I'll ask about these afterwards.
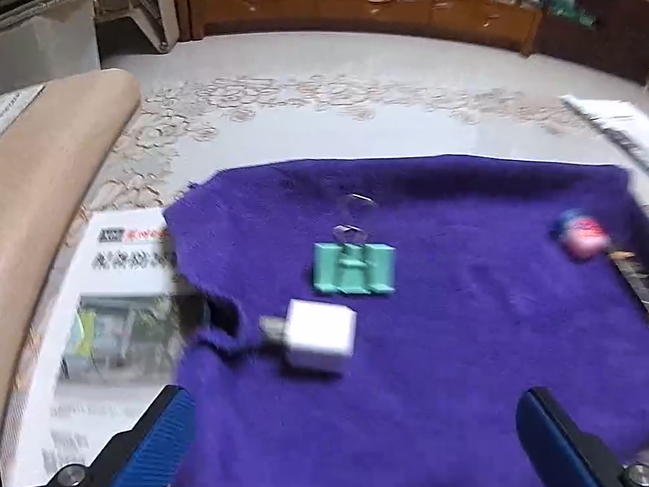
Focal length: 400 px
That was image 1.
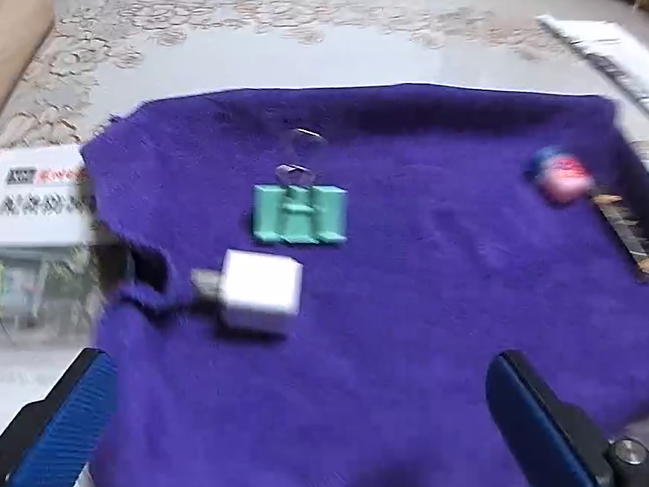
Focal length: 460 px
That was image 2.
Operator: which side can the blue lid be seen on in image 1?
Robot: right
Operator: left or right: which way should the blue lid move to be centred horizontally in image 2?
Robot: left
